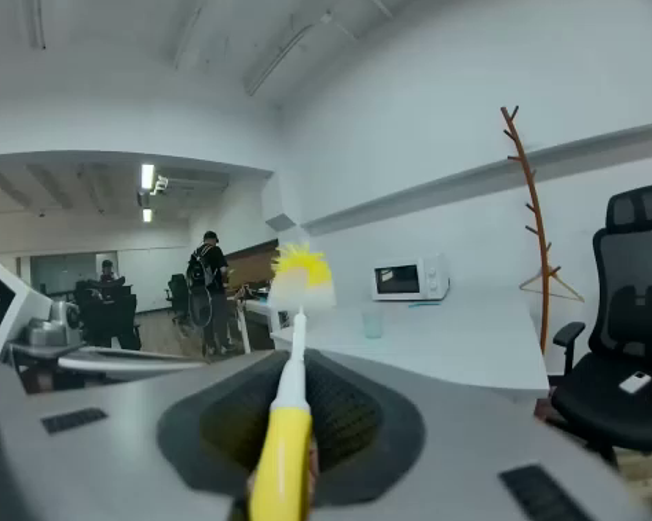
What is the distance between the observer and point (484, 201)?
115.3cm

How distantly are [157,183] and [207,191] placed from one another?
138.0 cm

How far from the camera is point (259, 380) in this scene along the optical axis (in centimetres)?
8.2

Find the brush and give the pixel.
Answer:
[288,435]

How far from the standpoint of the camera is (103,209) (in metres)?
3.434

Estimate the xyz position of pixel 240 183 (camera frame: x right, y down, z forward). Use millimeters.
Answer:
(-1437, -1310, 3156)

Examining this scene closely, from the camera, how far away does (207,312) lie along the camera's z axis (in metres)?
2.044

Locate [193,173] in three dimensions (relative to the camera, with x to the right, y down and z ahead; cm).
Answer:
(-257.2, -170.1, 333.2)

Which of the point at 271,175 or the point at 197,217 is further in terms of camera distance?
the point at 197,217

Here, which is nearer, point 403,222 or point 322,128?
point 403,222

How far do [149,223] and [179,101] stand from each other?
457.6 cm

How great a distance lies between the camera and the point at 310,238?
87.45 inches

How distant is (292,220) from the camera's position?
82.39 inches

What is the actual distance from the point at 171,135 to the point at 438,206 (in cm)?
222.8

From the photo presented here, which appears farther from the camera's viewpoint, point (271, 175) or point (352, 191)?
point (271, 175)

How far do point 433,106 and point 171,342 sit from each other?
4162 mm

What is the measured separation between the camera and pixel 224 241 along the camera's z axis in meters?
3.689

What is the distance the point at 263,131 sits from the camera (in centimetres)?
201.1
